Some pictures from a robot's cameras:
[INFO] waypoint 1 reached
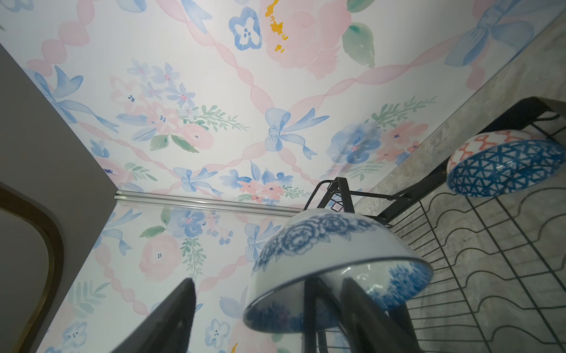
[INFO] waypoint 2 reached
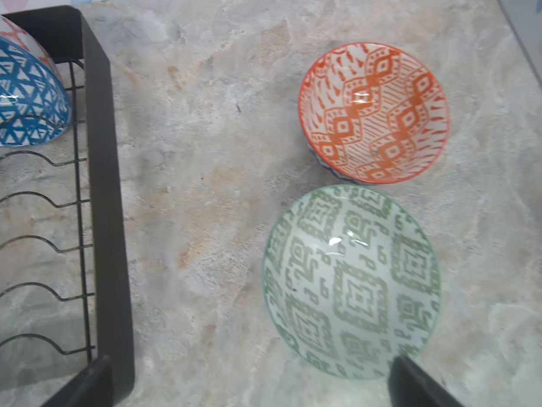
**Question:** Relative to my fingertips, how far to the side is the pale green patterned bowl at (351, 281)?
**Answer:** Right 3.4 inches

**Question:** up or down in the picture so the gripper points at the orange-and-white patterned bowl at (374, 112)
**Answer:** Up

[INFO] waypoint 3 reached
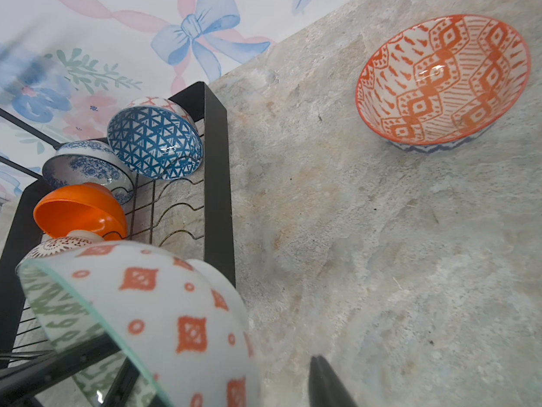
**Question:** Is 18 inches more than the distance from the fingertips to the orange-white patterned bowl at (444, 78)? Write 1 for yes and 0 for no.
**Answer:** 1

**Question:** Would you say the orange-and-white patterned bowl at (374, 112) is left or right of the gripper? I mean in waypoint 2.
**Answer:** Right

